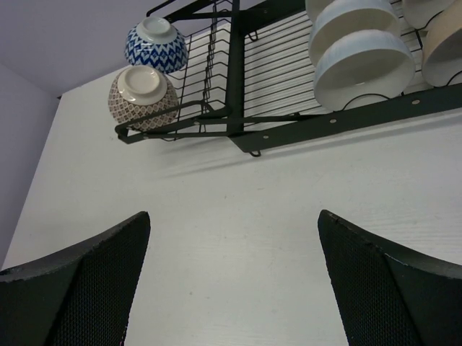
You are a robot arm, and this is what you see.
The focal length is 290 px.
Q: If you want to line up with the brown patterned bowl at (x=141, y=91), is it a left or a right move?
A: I'd say left.
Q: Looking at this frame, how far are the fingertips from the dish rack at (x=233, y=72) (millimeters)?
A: It's 297 mm.
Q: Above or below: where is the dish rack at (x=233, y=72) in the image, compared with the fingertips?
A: In the image, the dish rack at (x=233, y=72) is above the fingertips.
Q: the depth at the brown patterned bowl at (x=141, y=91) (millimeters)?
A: It's roughly 421 mm from the lens.
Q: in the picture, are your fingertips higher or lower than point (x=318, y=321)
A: In the picture, the fingertips appear higher than point (x=318, y=321).
